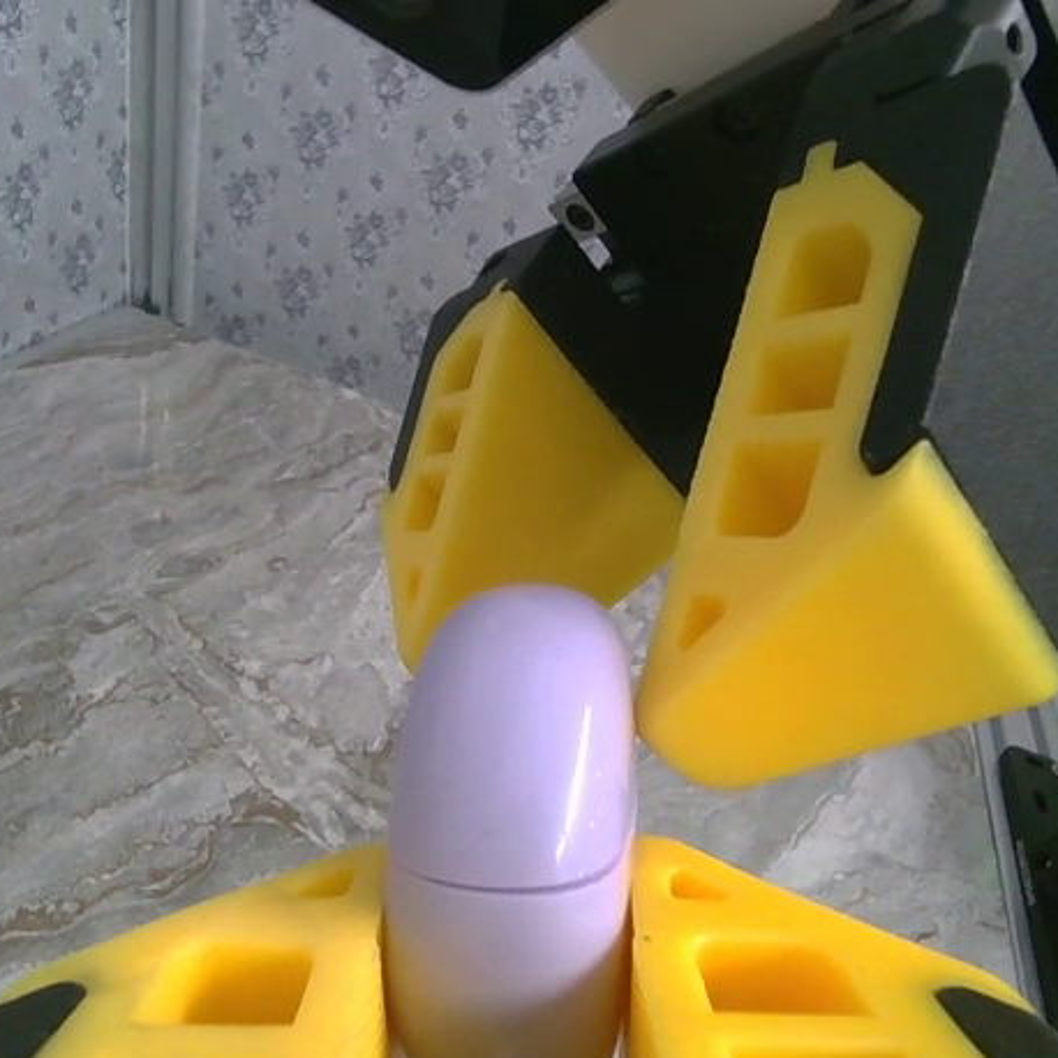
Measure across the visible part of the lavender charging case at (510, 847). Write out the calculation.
Actual size: about 1.9 cm
Edges: (390, 842), (632, 853)
Apparent size = sqrt((632 - 390)^2 + (853 - 842)^2) = 242 px
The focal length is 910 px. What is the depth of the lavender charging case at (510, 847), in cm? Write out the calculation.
Distance = focal length * actual size / apparent size = 910 * 1.9 / 242 = 7.1 cm
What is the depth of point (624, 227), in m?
0.15
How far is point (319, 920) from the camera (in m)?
0.07
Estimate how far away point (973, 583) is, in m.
0.08
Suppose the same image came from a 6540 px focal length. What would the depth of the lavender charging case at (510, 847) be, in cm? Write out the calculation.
Distance = focal length * actual size / apparent size = 6540 * 1.9 / 242 = 51.3 cm
